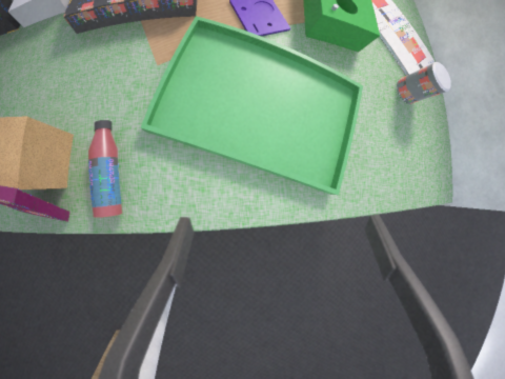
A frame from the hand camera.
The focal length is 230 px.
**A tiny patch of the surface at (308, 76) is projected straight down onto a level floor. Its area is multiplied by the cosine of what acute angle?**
0 degrees

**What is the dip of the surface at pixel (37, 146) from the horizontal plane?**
90 degrees

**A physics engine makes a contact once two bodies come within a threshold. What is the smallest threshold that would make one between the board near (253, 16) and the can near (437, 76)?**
27.4 cm

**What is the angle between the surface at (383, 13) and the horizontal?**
0 degrees

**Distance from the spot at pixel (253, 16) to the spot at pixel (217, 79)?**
15.8 cm

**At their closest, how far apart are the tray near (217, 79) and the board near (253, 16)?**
0.6 cm

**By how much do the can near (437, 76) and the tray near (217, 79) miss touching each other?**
13.0 cm

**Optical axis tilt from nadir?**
11 degrees

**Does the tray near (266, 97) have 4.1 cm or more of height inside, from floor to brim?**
no

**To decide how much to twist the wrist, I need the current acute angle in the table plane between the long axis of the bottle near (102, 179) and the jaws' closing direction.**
85 degrees

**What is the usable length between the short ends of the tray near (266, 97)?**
31.8 cm

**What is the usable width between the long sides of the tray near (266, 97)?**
20.4 cm

